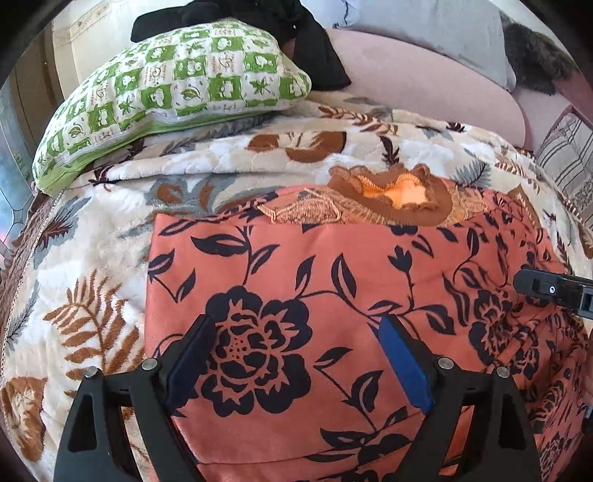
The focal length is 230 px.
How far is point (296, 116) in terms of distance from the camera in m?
0.338

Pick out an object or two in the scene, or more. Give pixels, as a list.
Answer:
- leaf-print blanket (93, 260)
- striped cushion (567, 159)

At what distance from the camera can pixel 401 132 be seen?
32.4cm

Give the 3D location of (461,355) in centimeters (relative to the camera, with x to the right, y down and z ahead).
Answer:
(10.5, 6.3, 10.5)

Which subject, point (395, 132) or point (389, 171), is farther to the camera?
point (395, 132)

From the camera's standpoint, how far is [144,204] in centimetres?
20.6

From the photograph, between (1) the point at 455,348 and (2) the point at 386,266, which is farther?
(2) the point at 386,266

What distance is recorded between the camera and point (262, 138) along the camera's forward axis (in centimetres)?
25.8

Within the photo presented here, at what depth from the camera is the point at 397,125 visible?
1.091 feet

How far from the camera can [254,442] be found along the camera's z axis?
7.9cm

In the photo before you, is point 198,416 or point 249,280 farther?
point 249,280

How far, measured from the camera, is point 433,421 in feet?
0.140

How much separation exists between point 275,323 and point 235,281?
0.037m

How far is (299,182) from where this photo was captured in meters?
0.231

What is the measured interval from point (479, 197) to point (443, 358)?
0.277 m

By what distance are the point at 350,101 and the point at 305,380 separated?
1.455 ft

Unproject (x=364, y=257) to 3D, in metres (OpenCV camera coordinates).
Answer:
(0.047, 0.002, 0.151)

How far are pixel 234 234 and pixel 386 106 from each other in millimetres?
414
